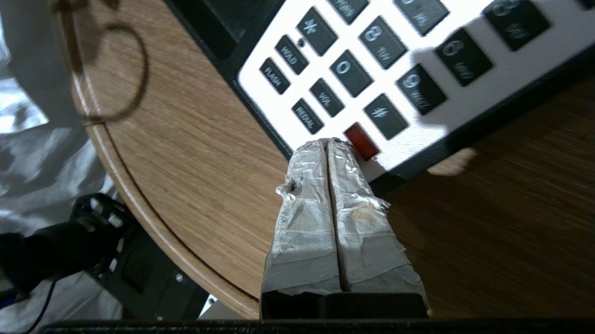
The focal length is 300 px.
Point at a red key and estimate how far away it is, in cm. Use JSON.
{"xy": [362, 142], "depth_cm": 12.2}
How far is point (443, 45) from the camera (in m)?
0.092
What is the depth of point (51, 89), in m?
0.498
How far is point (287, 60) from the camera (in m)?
0.119
